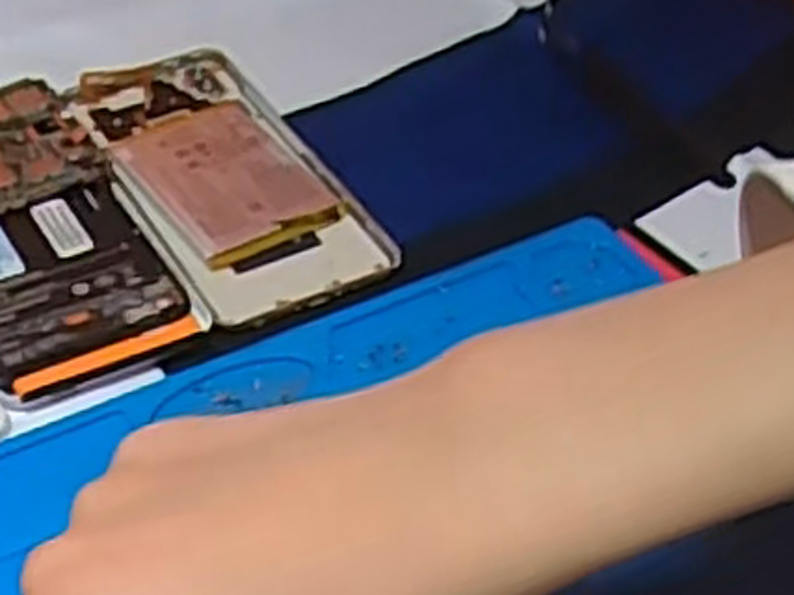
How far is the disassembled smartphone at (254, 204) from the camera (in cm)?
46.1
